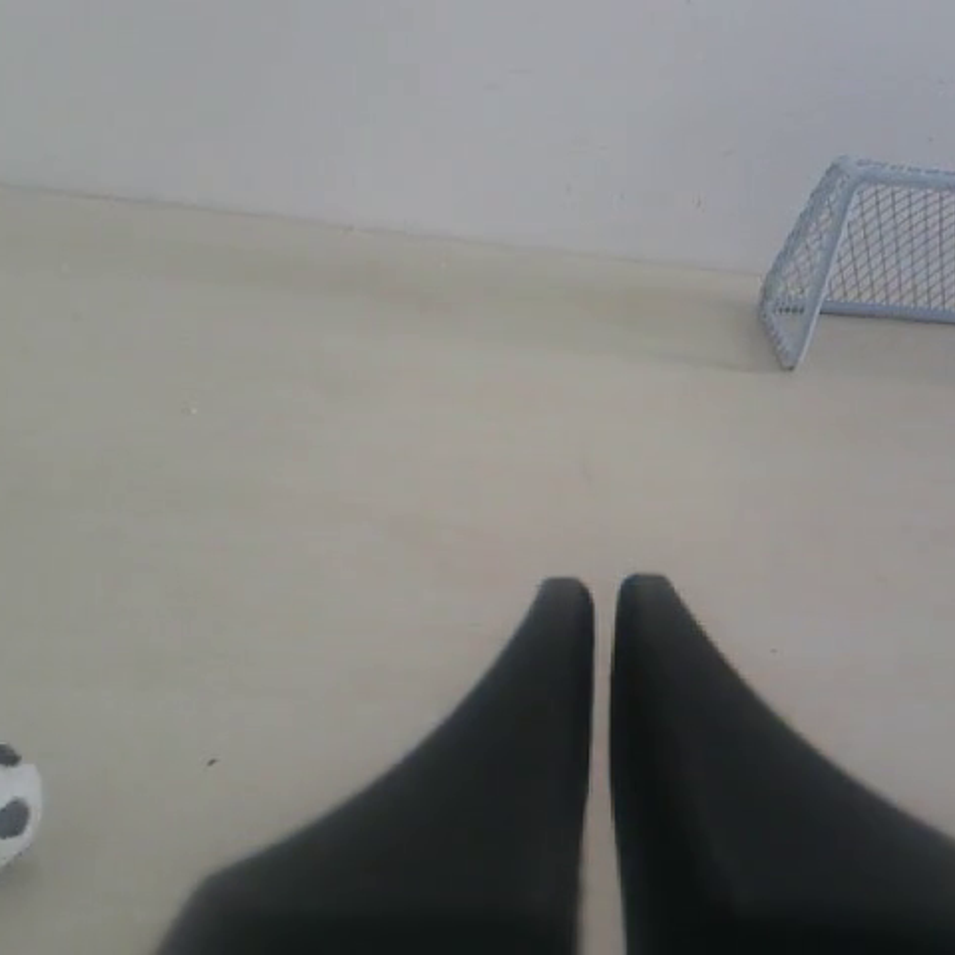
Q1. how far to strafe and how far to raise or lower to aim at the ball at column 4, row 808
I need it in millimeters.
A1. left: 167 millimeters, down: 119 millimeters

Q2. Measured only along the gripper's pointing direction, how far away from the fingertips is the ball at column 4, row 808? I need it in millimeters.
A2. 117 millimeters

